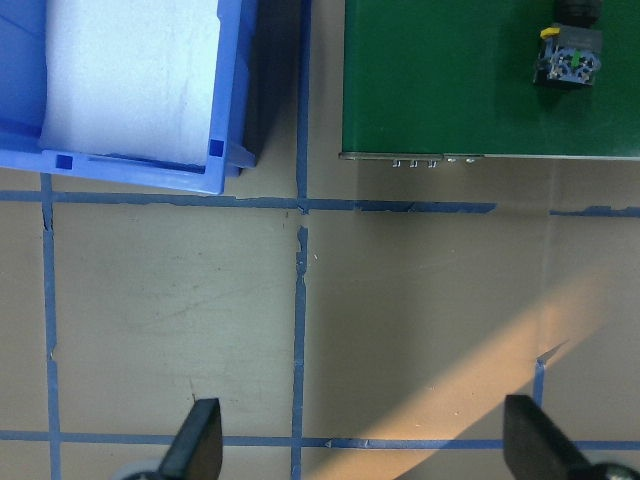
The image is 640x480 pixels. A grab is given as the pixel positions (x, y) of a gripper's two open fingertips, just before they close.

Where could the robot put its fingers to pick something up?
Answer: [[522, 51], [604, 66]]

